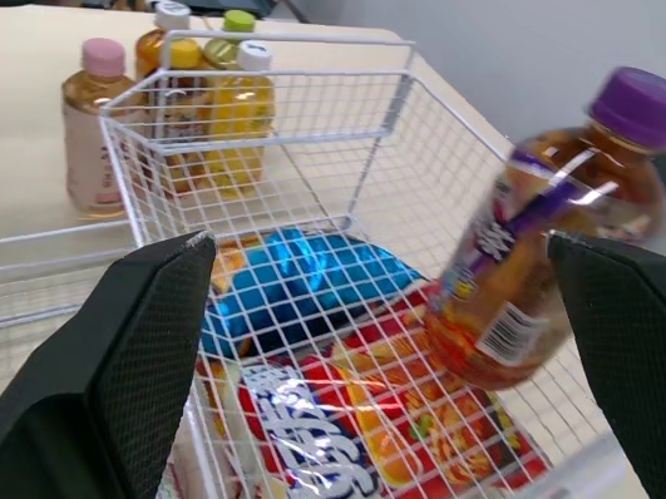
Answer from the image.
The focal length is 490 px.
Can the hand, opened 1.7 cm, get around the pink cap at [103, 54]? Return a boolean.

false

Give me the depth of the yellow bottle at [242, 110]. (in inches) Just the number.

17.2

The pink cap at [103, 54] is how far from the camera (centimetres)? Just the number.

37.1

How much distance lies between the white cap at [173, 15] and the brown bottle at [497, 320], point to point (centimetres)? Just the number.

38.9

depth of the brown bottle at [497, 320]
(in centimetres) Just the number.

23.4

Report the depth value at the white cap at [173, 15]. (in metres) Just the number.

0.448

